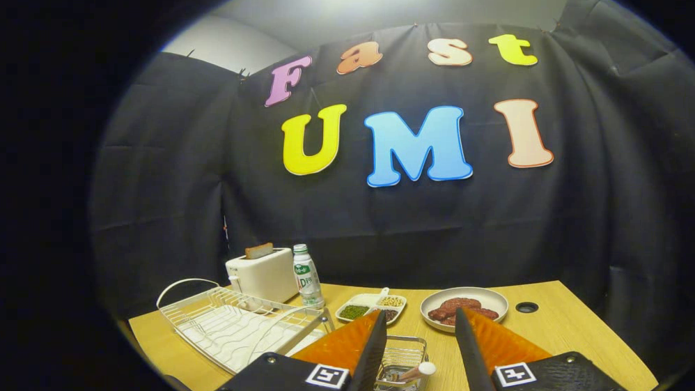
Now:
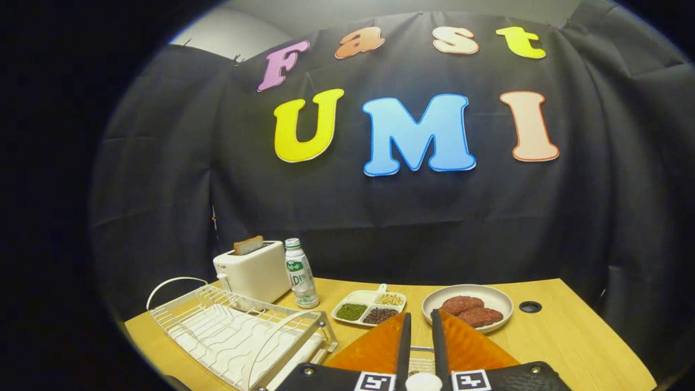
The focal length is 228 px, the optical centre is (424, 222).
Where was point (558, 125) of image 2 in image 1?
[551, 130]
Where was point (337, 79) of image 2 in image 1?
[339, 95]
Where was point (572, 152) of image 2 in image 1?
[566, 156]
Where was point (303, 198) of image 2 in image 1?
[311, 208]
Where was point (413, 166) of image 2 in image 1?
[413, 177]
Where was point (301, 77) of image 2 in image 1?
[306, 92]
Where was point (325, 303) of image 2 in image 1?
[330, 305]
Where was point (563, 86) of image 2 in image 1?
[556, 90]
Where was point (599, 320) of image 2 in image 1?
[597, 319]
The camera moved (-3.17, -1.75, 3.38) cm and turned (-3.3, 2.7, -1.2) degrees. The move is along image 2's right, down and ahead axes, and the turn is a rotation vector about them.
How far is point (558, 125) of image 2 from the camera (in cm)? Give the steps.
Match in image 1: (551, 130)
Lens distortion: too large to triangulate
Depth ≈ 61.5 cm
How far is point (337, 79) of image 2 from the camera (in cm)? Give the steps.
Match in image 1: (339, 95)
Lens distortion: too large to triangulate
Depth ≈ 64.1 cm
